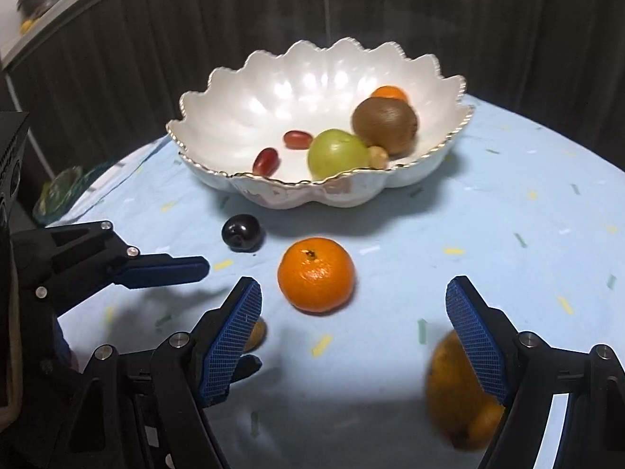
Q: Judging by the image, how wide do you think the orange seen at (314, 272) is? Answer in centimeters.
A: 4.6
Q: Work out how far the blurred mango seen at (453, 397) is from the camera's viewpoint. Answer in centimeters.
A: 10.5
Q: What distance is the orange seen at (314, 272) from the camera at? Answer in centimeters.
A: 15.7
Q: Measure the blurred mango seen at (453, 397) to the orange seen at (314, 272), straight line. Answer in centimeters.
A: 9.8
